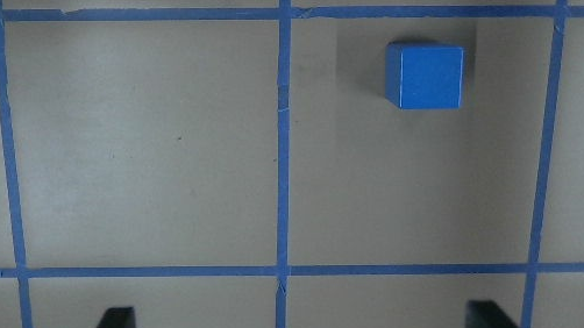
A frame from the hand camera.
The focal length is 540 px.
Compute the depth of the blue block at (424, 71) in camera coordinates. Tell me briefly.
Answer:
Looks like 422 millimeters.
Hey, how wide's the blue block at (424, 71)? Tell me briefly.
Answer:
60 millimeters wide.
